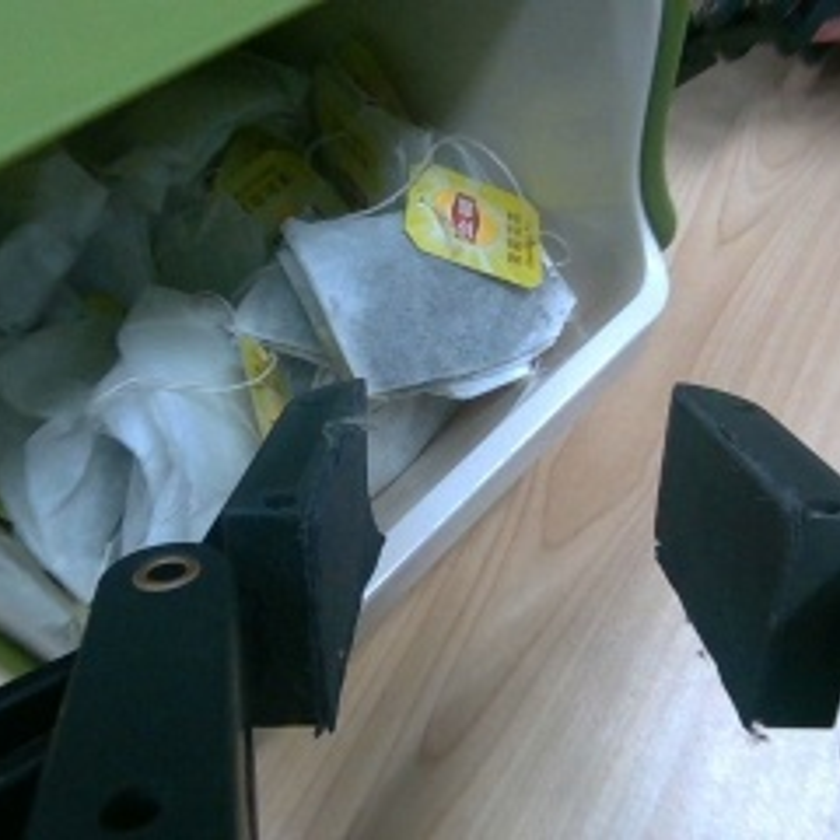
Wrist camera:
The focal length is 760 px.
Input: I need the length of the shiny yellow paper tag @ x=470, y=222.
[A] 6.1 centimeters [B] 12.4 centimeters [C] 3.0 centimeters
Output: [C]
